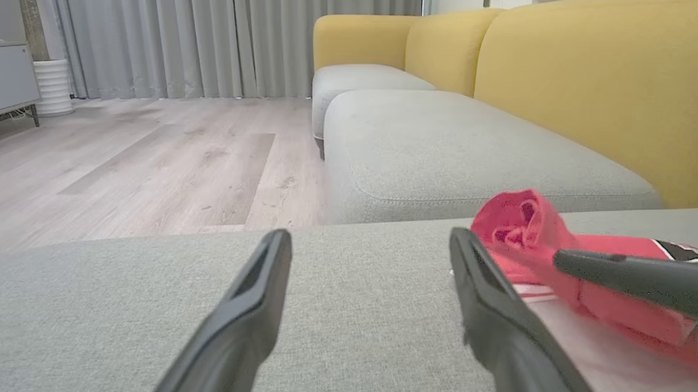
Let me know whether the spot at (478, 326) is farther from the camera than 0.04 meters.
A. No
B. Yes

B.

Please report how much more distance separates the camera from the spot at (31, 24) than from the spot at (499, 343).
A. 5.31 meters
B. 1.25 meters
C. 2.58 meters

C.

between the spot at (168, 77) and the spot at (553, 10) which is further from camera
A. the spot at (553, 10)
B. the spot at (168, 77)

B.

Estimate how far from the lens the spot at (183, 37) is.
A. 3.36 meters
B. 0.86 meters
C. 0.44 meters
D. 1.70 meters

A.

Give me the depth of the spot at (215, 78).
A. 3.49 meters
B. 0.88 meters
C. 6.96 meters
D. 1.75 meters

A.

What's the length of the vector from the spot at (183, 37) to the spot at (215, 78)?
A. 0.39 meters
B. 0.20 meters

A.

